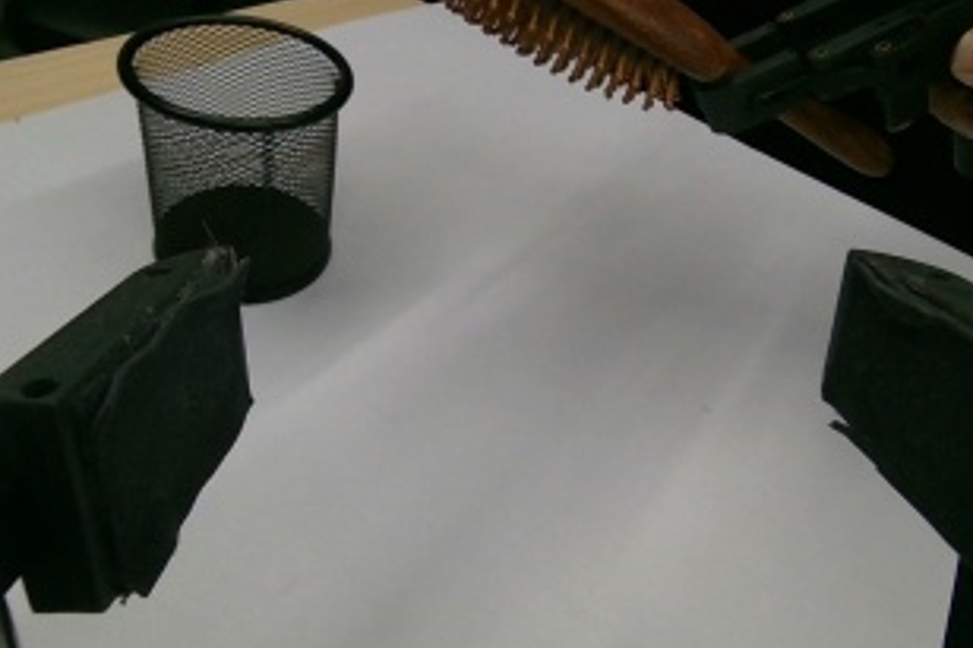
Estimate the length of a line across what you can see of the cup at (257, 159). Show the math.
Physical span ~ 7.4 cm
Edge pixels: (146, 159), (336, 159)
Span in pixels = 336 - 146 = 190 px
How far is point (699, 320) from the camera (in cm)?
37.7
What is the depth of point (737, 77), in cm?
27.9
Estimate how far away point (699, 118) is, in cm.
56.8
